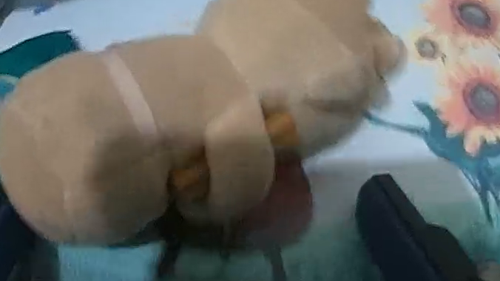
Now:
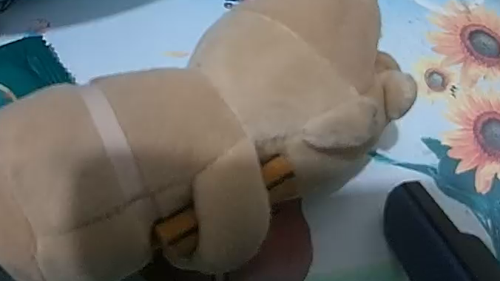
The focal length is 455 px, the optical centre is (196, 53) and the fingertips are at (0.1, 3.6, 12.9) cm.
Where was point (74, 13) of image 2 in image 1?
out of view
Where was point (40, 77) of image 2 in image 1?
[54, 47]
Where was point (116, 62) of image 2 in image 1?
[127, 31]
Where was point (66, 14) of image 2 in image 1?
out of view
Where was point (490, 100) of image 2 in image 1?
[479, 68]
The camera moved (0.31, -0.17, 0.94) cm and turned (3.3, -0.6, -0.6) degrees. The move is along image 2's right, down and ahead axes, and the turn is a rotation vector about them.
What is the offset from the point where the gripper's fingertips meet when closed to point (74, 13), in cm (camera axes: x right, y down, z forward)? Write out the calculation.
Same point in image 1: out of view, so can't triangulate
Estimated depth: about 17.3 cm
Right of the camera: about -4.8 cm
Down from the camera: about -1.6 cm
Offset = (right, down, depth) - fingertips = (-4.8, -1.6, 17.3) - (0.1, 3.6, 12.9) = (-4.9, -5.2, 4.4) cm
If I closed now, would that point be between the fingertips? no
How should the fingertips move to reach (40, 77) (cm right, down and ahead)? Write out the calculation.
Same point in image 1: (54, 47)
Lens distortion: small
With the camera's turn undone = (54, 47) rotated by (-3.3, 0.6, 0.6) degrees = (59, 72)
Disparity in x = 59 - 40 = 19 px
Pixels from centre = 59 - 196 = -137 px
Depth = (focal length * move right - pixels from centre * move ahead) / disparity = (455 * 0.31 - (-137) * 0.94) / 19 = (141.05 - (-128.78)) / 19 = 269.83 / 19 = 14.2 cm
Right of the camera: about -5.1 cm
Down from the camera: about 0.8 cm
Offset = (right, down, depth) - fingertips = (-5.1, 0.8, 14.2) - (0.1, 3.6, 12.9) = (-5.2, -2.8, 1.3) cm
If I closed now, would that point be between the fingertips? no
